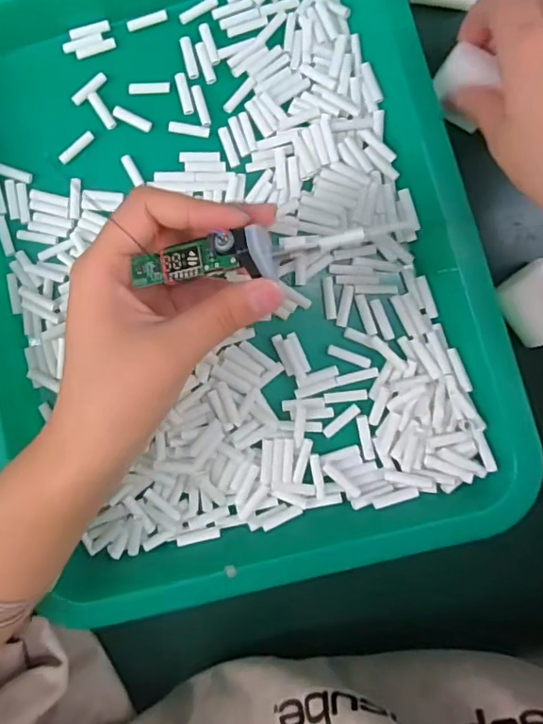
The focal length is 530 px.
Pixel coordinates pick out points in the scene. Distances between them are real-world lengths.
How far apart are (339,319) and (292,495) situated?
0.10 m

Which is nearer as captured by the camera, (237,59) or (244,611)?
(237,59)

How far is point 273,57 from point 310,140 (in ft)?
0.17

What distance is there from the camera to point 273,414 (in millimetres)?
293

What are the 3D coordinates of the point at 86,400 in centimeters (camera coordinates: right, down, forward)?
(-7.2, 1.4, 20.2)

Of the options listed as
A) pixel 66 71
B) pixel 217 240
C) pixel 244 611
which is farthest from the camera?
pixel 244 611

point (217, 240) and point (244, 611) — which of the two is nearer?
point (217, 240)

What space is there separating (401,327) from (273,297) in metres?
0.12

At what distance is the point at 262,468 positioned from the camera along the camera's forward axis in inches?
11.52

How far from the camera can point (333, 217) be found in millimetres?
284

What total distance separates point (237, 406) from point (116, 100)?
0.18 m

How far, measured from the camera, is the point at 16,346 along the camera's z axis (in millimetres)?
271

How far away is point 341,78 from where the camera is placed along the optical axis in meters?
0.28

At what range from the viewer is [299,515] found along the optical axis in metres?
0.30

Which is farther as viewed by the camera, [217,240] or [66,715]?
[66,715]

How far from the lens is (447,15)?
0.28 m

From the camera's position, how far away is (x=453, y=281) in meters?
0.28

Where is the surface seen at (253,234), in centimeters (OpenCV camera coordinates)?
(-0.7, -4.6, 18.7)

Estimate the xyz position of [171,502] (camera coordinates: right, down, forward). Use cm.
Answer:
(-5.5, 7.3, 29.2)

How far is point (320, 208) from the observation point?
283 millimetres

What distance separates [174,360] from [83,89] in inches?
7.06

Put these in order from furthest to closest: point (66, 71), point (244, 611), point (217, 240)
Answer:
1. point (244, 611)
2. point (66, 71)
3. point (217, 240)

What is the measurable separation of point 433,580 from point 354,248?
0.656 feet
